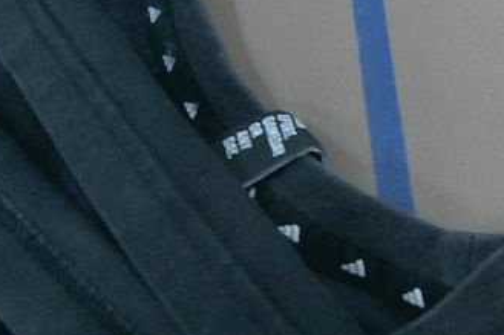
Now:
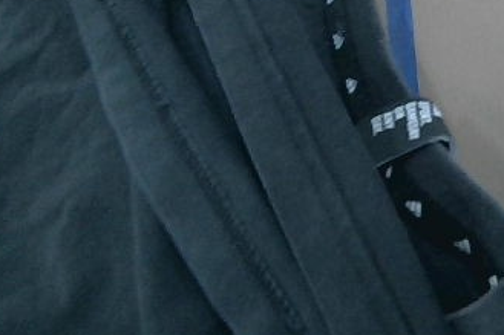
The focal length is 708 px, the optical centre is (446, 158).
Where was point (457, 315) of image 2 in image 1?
moved
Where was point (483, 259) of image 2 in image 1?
moved
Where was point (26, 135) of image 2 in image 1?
out of view
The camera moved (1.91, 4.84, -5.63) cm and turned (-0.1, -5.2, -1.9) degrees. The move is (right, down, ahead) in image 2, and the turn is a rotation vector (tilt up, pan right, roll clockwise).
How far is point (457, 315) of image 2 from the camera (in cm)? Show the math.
Match in image 1: it moved, so can't triangulate
Estimated depth: about 18.4 cm
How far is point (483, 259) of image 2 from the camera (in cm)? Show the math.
Match in image 1: it moved, so can't triangulate
Estimated depth: about 19.7 cm
